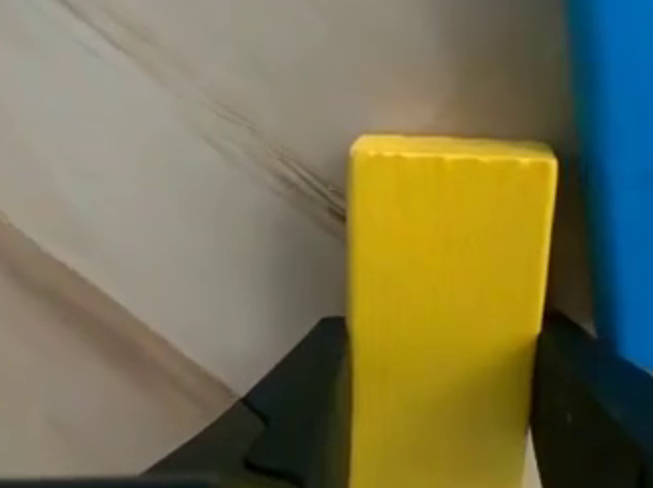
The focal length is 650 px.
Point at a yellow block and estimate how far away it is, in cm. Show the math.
Position in the image: (451, 199)
Endpoints: (354, 362), (532, 363)
Apparent size = √((532 − 354)² + (363 − 362)²) = 178 px
True size ≈ 2.6 cm
Distance from the camera = focal length × true size ÷ apparent size = 650 × 2.6 ÷ 178 = 9.5 cm
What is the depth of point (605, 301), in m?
0.09
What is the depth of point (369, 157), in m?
0.09
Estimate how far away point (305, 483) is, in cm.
6.5
